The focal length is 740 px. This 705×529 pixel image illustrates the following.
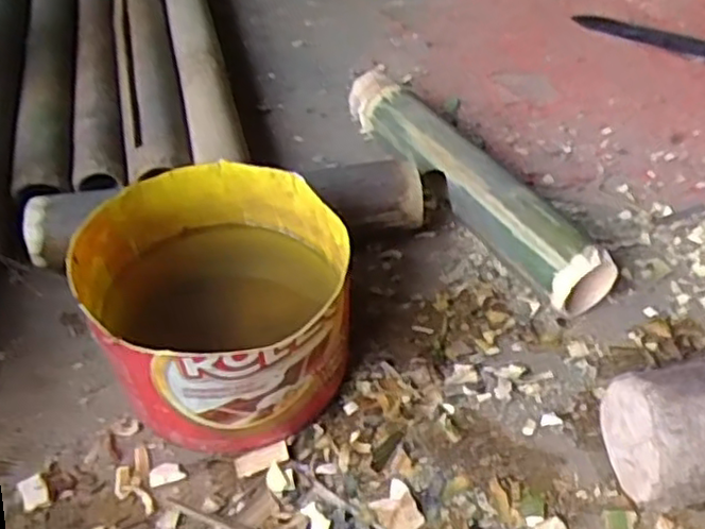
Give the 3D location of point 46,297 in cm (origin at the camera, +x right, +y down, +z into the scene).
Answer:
(-20.8, 2.3, 50.4)

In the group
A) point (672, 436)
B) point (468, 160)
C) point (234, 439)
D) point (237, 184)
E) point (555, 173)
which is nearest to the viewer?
point (672, 436)

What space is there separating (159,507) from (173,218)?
18.0 cm

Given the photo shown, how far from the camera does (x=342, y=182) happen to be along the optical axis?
1.707 ft

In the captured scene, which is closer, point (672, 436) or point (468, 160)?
point (672, 436)

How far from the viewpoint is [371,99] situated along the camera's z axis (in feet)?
1.99

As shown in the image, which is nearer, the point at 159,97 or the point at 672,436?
the point at 672,436

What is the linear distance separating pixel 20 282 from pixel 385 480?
0.29 metres

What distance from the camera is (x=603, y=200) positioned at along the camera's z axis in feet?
1.91

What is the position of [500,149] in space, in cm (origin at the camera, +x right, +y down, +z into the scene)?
(12.5, -9.7, 62.4)

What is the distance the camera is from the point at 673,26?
745 millimetres

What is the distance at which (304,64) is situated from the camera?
761mm

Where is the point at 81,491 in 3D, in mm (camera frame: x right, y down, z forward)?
(-153, 127, 417)

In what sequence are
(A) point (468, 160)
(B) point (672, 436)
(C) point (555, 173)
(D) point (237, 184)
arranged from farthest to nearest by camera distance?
(C) point (555, 173) > (A) point (468, 160) > (D) point (237, 184) > (B) point (672, 436)

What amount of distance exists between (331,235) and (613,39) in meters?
0.44

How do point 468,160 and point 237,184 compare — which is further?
point 468,160

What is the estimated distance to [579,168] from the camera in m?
0.60

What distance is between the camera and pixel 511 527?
15.69 inches

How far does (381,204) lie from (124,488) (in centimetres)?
24.6

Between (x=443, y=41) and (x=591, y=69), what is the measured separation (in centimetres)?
15.1

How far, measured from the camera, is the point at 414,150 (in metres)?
0.57

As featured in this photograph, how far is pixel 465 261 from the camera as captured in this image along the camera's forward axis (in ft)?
1.75

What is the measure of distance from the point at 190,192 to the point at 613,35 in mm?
487
